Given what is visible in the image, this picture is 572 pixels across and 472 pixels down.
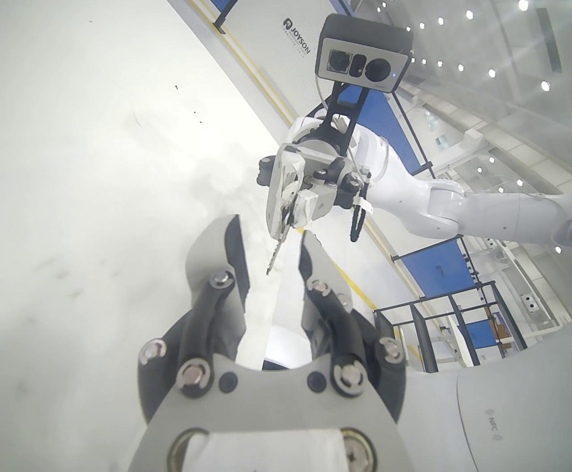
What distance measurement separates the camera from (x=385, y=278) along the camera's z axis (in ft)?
10.370

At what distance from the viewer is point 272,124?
258.6cm

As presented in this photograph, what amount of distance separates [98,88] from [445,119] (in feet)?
21.776

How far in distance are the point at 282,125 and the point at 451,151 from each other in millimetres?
4386

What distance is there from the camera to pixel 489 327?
149.92 inches

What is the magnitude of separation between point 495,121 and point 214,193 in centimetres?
694.2

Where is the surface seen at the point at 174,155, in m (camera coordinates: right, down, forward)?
(-0.138, -0.107, 0.280)

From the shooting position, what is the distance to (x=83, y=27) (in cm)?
23.5

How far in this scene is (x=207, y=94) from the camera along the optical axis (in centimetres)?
40.0

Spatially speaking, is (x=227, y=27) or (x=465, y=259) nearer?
(x=227, y=27)

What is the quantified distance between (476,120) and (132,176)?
6774 millimetres

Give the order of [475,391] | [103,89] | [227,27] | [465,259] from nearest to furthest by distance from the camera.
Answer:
[103,89], [475,391], [227,27], [465,259]

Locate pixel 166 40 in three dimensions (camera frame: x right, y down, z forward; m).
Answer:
(-0.203, -0.354, 0.361)

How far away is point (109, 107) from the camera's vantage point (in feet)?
0.754

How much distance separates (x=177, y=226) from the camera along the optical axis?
0.242 m

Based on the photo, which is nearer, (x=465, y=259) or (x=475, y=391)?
(x=475, y=391)

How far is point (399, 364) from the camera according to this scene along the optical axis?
0.065 metres
